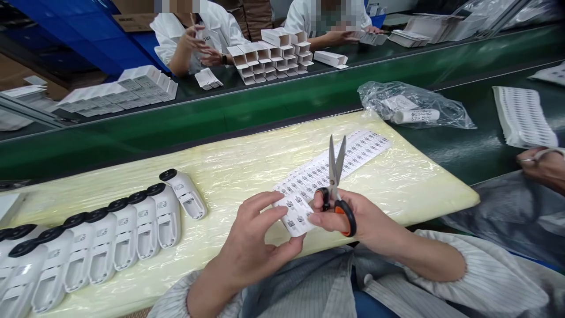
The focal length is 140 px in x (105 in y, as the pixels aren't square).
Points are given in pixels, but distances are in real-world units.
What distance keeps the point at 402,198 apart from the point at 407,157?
124 millimetres

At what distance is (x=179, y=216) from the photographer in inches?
10.64

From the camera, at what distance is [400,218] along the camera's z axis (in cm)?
24.7

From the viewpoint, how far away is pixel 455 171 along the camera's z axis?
299 mm

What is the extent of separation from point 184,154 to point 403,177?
20.16 inches

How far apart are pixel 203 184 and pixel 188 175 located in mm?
54

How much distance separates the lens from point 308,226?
0.576 feet

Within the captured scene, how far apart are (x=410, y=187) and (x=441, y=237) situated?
0.359ft

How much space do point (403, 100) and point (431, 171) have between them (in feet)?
0.949

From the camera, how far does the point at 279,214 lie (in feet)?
0.457

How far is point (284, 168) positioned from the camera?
317 mm

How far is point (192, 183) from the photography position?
308 mm

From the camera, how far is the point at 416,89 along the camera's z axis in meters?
0.331

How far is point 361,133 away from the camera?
34.6 cm

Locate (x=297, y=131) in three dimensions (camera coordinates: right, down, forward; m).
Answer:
(0.029, -0.093, 0.379)

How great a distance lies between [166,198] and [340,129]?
44.5 centimetres

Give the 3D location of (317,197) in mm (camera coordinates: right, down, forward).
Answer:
(43, 75, 193)

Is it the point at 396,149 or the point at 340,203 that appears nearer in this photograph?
the point at 340,203

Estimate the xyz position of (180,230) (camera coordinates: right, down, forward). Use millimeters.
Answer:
(-198, 182, 255)
